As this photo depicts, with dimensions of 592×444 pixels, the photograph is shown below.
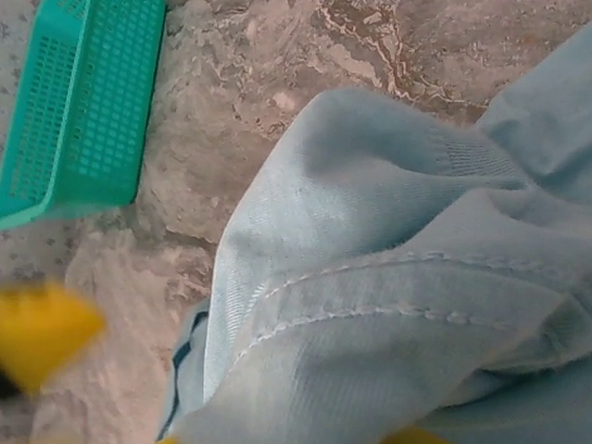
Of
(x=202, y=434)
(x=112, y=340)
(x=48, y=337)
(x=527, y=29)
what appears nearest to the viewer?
(x=202, y=434)

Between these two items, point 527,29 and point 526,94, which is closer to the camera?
point 526,94

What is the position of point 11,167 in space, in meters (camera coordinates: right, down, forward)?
(-0.398, -0.076, 0.676)

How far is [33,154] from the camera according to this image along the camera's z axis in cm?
69.4

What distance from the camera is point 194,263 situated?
45.7 cm

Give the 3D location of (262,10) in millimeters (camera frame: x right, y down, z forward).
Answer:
(-32, -200, 466)

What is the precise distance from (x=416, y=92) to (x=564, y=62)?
0.313 feet

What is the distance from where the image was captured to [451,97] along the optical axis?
293mm

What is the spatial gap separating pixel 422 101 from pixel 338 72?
86 millimetres

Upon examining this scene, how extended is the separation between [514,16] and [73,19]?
666mm

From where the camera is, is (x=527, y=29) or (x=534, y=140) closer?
(x=534, y=140)

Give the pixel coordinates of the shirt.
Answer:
(410, 305)

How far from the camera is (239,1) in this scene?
50.1cm

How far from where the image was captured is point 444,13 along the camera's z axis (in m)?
0.310

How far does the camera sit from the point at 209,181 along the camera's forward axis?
469mm

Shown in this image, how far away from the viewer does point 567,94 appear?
0.225 meters

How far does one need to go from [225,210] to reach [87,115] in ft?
0.686

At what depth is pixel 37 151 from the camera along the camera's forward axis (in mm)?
697
